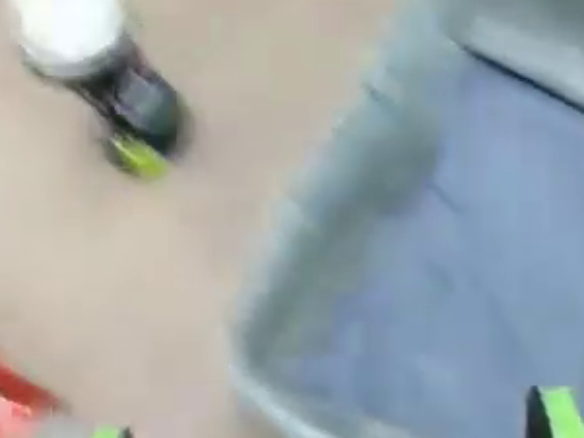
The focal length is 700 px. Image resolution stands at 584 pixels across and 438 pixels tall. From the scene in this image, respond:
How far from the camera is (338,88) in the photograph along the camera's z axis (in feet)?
1.38

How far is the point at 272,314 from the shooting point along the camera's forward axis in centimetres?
28.9

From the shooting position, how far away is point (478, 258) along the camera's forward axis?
373 mm

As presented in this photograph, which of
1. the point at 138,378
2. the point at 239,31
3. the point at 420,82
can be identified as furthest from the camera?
the point at 239,31

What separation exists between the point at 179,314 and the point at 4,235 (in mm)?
123

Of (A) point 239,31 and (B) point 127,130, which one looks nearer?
(B) point 127,130

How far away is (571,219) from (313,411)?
0.18 meters

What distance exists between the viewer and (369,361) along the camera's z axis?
35.5cm

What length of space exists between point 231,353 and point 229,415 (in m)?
0.12

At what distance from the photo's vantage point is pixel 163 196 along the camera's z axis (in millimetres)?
404

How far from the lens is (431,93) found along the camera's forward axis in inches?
13.98

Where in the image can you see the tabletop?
(264, 194)

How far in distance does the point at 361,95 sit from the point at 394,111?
0.104ft

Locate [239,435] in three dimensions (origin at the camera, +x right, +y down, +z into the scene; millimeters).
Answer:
(-27, 112, 353)

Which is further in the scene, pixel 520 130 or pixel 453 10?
pixel 520 130

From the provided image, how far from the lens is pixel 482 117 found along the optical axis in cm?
40.3

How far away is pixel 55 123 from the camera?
1.404 ft

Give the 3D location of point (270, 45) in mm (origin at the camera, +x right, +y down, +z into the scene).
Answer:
(-14, -110, 436)
